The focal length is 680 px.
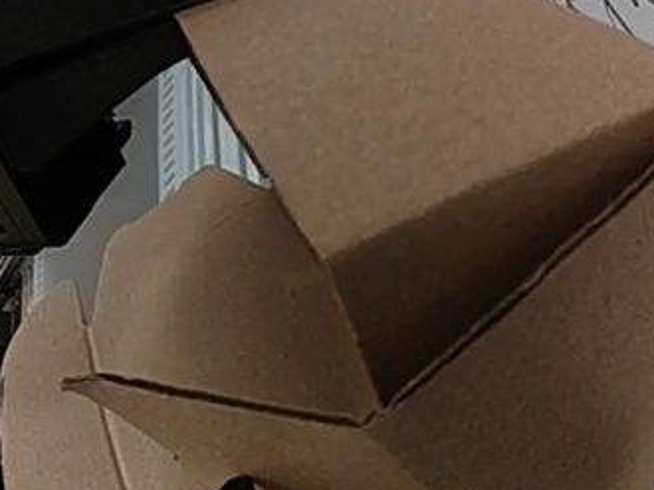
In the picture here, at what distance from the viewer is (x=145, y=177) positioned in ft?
1.740

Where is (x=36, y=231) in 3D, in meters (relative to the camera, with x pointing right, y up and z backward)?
(-0.073, 0.002, -0.160)

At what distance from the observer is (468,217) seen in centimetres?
6.3

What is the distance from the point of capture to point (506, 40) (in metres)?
0.081

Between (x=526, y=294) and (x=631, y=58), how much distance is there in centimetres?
3.1

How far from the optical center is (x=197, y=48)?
0.111 meters

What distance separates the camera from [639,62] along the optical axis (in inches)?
2.75

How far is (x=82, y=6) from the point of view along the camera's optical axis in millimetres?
126

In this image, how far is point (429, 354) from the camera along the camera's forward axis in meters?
0.067

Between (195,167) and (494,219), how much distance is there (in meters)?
0.412

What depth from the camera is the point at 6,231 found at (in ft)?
0.541

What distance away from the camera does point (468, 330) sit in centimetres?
6.8

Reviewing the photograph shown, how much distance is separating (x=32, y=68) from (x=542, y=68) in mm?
112

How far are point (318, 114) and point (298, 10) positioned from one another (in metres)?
0.036

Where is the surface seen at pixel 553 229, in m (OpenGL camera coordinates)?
(0.023, 0.001, -0.067)

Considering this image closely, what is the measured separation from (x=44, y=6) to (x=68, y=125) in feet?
0.094

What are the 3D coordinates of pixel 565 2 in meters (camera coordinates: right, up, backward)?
(0.091, 0.093, -0.238)
